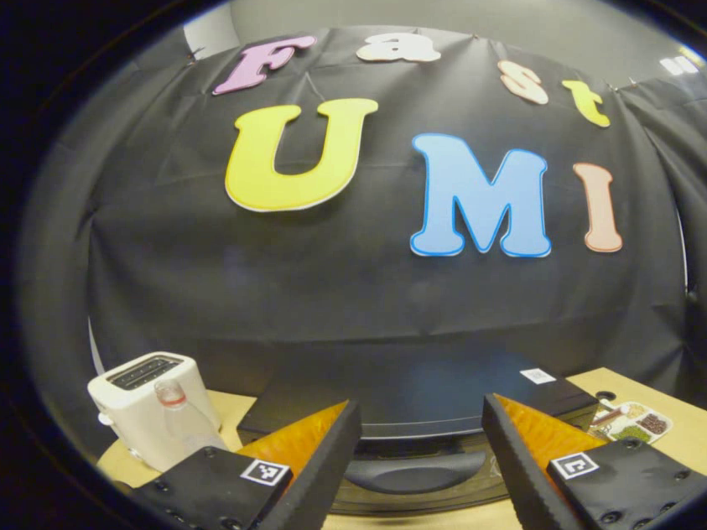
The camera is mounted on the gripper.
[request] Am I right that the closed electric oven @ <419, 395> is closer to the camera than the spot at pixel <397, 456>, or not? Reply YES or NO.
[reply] NO
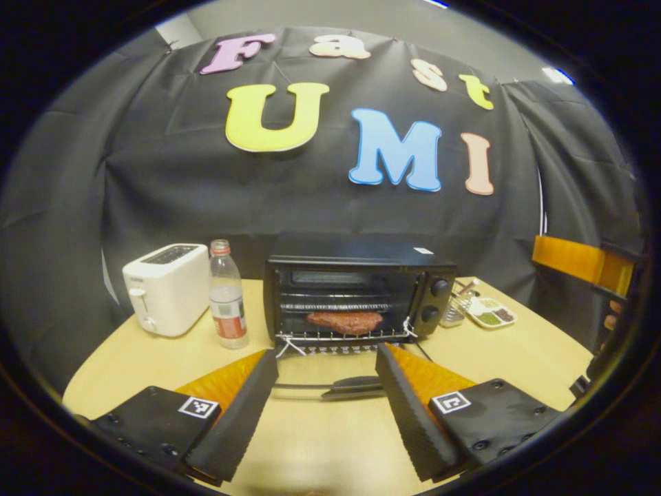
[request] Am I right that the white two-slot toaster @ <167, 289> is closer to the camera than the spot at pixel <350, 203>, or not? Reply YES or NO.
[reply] YES
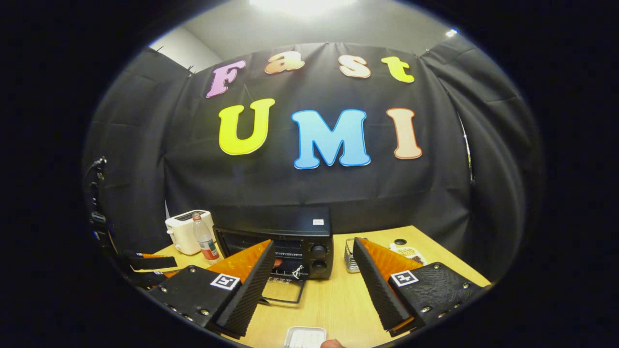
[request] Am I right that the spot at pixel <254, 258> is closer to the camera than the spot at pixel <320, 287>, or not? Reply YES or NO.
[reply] YES
